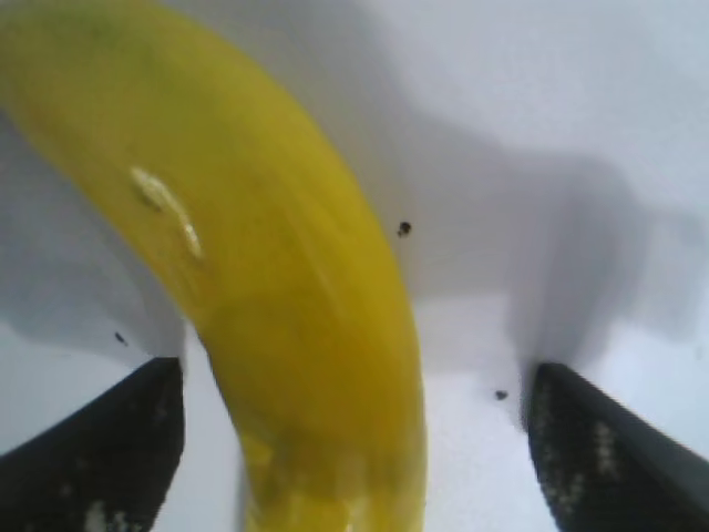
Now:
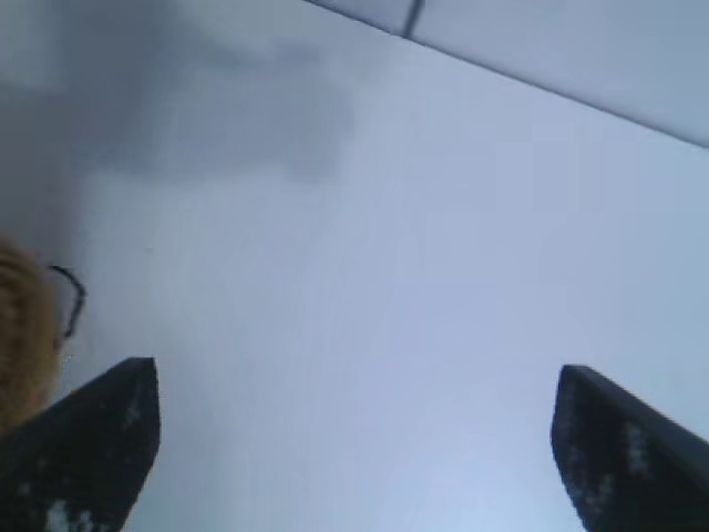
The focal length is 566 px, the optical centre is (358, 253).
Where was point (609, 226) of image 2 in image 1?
out of view
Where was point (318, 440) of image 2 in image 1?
out of view
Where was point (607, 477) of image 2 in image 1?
on the gripper
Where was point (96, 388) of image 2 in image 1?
on the gripper
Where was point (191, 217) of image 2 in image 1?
out of view
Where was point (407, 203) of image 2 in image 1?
out of view
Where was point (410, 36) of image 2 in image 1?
out of view
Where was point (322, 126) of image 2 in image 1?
out of view
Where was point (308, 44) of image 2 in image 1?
out of view
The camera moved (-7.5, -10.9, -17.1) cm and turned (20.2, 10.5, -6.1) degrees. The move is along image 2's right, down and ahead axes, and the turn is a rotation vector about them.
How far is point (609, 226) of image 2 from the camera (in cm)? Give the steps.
In image 1: out of view, so can't triangulate
Depth ≈ 29.3 cm
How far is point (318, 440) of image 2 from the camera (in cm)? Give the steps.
In image 1: out of view, so can't triangulate
Depth ≈ 28.0 cm
